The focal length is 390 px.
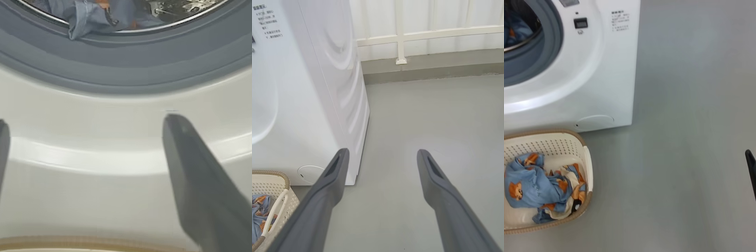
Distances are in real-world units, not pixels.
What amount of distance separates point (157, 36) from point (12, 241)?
0.232 meters

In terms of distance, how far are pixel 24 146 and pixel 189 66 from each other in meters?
0.156

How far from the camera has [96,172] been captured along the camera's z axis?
0.350m

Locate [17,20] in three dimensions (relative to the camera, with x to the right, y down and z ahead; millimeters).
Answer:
(-84, -80, 288)

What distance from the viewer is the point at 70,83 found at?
30.1 centimetres

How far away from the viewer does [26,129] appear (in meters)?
0.332

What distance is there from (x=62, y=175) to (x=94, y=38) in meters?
0.125

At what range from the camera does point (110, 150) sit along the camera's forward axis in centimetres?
35.0

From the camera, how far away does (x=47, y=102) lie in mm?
313

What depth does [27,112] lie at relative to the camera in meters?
0.319

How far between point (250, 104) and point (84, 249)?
0.688ft

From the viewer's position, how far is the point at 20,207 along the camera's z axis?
383 mm

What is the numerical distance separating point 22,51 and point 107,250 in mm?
220

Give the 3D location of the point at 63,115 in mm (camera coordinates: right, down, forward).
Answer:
(-52, -8, 323)

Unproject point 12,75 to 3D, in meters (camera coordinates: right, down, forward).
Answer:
(-0.088, -0.038, 0.292)

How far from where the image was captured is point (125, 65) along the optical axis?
0.294 m

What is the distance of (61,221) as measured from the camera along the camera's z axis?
1.321 ft
